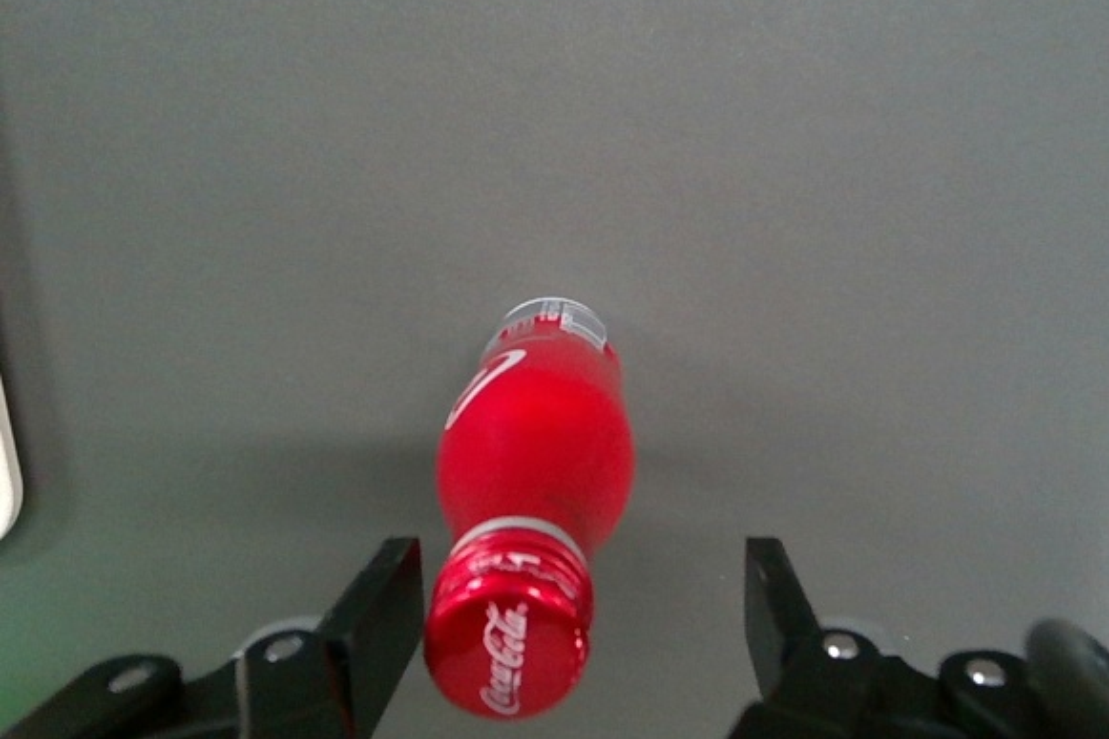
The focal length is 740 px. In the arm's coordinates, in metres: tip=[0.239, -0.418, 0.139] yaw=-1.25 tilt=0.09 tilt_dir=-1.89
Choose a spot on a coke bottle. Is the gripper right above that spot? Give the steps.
Coke bottle: pixel (531, 505)
Spot straight below the gripper: (573, 564)
Gap right in the picture: about -0.008 m
Gap up in the picture: about 0.018 m
Picture right, in the arm's axes = (cos(yaw), sin(yaw)) = (cos(-1.25), sin(-1.25)) = (0.315, -0.949)
Picture up, in the arm's axes = (-sin(yaw), cos(yaw)) = (0.949, 0.315)
Move = gap right * picture right + gap up * picture up = -0.008 * (0.315, -0.949) + 0.018 * (0.949, 0.315) = (0.015, 0.013) m
New position = tip + move = (0.239, -0.418) + (0.015, 0.013) = (0.254, -0.405) m
Distance to move = sqrt(0.015^2 + 0.013^2) = 0.01985 m
Lined up (within 0.02 m)? 0.01985 < 0.02, so yes
